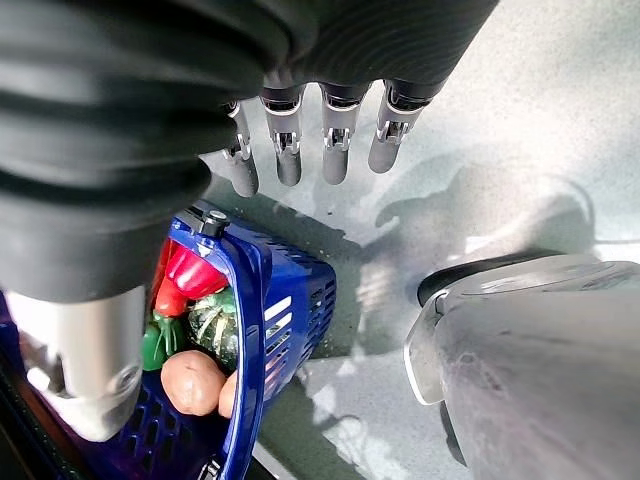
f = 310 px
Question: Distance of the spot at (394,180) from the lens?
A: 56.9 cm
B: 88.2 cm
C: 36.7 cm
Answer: A: 56.9 cm

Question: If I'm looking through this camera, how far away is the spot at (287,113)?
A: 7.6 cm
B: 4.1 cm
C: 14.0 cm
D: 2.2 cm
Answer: C: 14.0 cm

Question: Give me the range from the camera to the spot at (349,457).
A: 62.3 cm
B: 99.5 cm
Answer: A: 62.3 cm

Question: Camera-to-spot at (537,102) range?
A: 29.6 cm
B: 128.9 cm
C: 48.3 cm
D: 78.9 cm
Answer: C: 48.3 cm

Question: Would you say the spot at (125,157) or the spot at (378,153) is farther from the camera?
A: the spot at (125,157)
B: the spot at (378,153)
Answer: B: the spot at (378,153)

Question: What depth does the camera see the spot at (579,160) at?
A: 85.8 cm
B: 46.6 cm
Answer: B: 46.6 cm

